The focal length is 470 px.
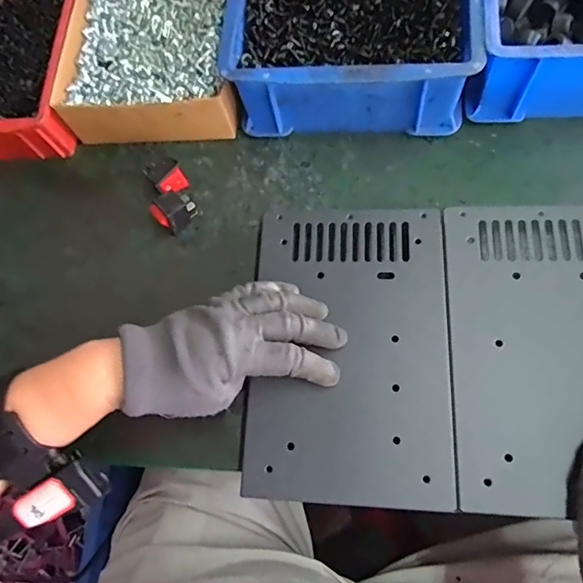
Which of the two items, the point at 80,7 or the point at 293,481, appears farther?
the point at 80,7

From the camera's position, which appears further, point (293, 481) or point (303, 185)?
point (303, 185)

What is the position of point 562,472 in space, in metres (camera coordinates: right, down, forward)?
(0.183, 0.122, 0.319)

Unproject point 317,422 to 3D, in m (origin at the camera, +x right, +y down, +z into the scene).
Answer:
(0.019, 0.096, 0.347)

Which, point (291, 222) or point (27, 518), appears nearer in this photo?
point (27, 518)

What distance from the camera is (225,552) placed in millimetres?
447

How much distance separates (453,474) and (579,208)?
0.232 meters

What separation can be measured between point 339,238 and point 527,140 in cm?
19.2

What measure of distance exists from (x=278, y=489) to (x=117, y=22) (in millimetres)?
469

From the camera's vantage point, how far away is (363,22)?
425 mm

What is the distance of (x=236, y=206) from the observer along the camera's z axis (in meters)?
0.432

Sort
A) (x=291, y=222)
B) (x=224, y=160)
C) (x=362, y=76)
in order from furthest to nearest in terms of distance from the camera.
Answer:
(x=224, y=160) → (x=291, y=222) → (x=362, y=76)

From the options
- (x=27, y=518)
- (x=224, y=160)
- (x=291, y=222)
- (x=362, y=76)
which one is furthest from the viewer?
(x=224, y=160)

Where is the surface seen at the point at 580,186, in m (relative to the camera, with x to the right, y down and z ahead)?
(0.240, -0.087, 0.393)

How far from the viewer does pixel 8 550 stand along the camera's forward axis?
0.652 meters

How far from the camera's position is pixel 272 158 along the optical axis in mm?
445

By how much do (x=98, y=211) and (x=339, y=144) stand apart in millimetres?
236

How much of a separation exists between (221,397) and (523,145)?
336mm

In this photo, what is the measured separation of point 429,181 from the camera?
0.417 m

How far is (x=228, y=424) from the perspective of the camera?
36.9 cm

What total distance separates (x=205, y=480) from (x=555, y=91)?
1.590 ft

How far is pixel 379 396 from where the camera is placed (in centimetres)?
34.6

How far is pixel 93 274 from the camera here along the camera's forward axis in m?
0.425
